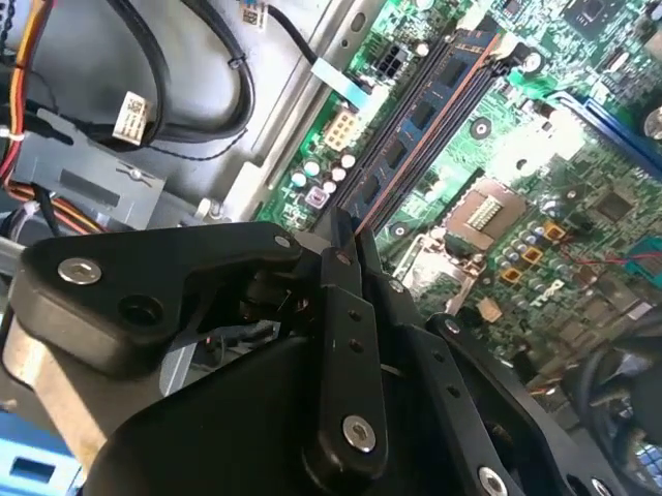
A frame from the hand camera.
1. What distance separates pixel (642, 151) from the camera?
229 mm.
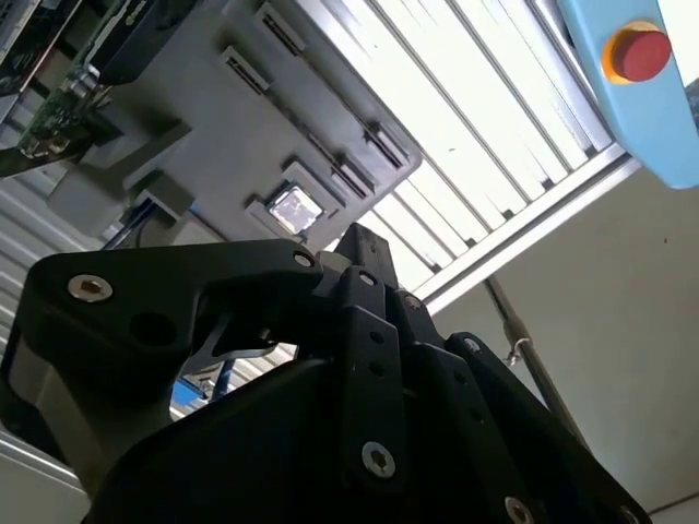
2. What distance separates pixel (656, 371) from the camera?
1471 mm.
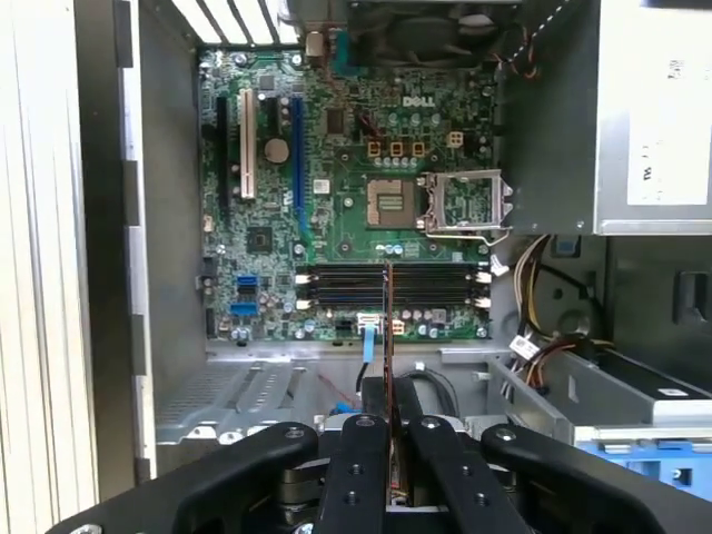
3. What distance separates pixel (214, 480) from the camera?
87 mm.
